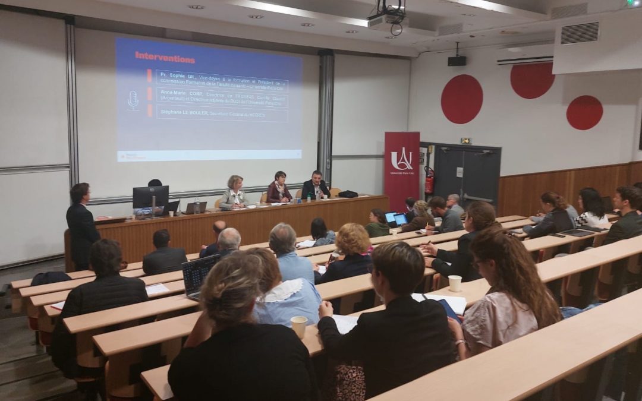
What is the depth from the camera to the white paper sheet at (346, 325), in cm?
229.5
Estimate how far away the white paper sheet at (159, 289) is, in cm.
351.2
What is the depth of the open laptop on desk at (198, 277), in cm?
313.3
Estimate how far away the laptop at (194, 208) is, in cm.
659.4
